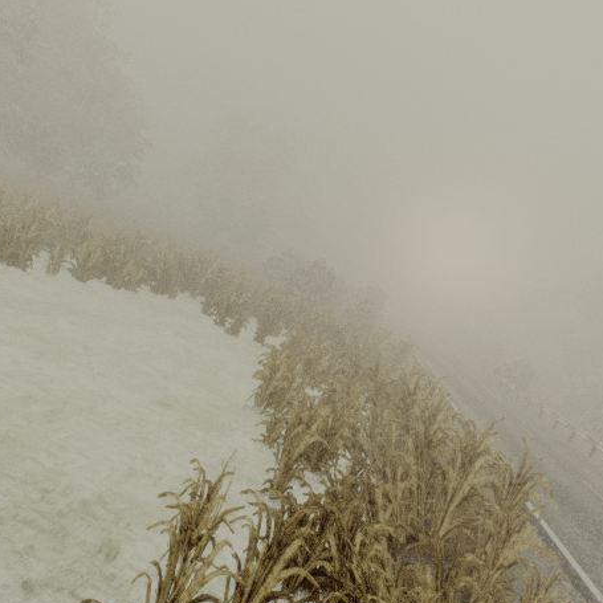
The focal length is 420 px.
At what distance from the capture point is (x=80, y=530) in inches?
203

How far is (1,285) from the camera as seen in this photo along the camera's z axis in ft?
36.5

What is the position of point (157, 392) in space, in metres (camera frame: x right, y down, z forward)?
(-3.36, 2.09, 9.59)

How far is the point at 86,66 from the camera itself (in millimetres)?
28062

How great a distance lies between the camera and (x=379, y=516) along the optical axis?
578 centimetres

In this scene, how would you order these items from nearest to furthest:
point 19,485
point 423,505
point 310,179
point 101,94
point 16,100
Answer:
1. point 19,485
2. point 423,505
3. point 16,100
4. point 101,94
5. point 310,179

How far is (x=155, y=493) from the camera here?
6440mm

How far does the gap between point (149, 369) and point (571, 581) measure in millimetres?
9533

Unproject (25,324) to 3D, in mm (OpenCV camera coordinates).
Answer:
(-6766, 544, 9807)

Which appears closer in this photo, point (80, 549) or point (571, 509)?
point (80, 549)

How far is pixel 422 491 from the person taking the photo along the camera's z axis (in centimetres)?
735

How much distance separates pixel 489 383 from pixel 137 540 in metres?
33.3

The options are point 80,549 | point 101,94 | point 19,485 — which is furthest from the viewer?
point 101,94

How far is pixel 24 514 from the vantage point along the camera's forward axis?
196 inches

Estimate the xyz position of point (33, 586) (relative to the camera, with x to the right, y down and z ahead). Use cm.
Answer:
(-277, 292, 426)

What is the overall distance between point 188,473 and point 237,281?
13.9 meters

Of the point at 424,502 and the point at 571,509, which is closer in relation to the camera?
the point at 424,502

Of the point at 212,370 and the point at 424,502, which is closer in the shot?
the point at 424,502

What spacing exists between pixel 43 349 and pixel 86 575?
19.3ft

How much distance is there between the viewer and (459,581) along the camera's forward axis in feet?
15.3
